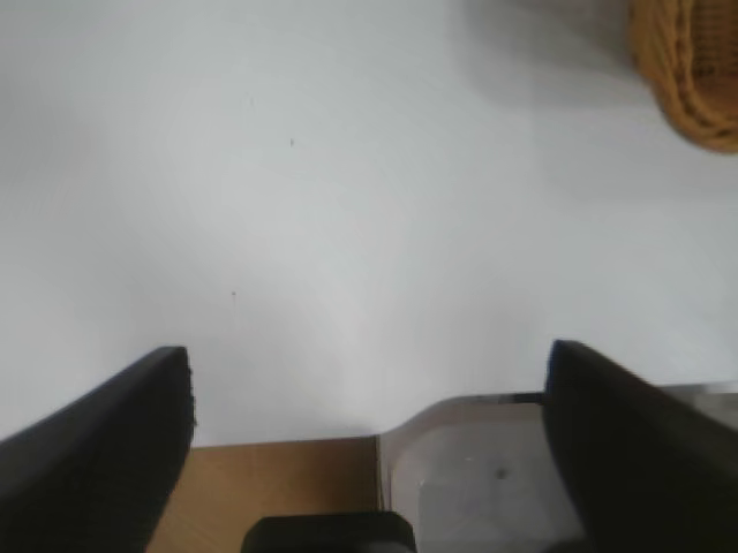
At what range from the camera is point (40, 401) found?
14.07 inches

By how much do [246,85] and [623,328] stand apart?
26.7 centimetres

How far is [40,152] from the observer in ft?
1.036

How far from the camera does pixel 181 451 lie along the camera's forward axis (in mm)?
117

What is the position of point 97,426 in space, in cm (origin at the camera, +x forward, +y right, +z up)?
(8.6, -4.0, -2.4)

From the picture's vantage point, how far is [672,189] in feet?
1.149

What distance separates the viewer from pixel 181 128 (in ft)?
1.043

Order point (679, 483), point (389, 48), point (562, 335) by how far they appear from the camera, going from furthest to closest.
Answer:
point (562, 335) > point (389, 48) > point (679, 483)

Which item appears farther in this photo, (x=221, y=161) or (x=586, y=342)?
(x=586, y=342)

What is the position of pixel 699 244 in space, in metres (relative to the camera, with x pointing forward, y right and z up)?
(0.363, 0.196, 0.010)

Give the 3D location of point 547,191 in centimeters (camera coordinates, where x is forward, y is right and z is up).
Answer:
(34.4, 9.9, 4.0)

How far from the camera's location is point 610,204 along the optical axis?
350mm

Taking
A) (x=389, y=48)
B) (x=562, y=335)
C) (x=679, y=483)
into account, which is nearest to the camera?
(x=679, y=483)

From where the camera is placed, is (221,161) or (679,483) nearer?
(679,483)

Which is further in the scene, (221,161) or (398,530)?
(398,530)

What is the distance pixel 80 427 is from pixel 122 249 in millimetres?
268

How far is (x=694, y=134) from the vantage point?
25.3 cm

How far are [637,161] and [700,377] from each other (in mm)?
153

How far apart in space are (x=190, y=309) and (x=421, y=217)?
14.2 cm

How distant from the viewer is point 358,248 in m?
0.340

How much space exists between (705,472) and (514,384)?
306mm

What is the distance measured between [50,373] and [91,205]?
106 mm

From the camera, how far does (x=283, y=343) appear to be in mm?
351
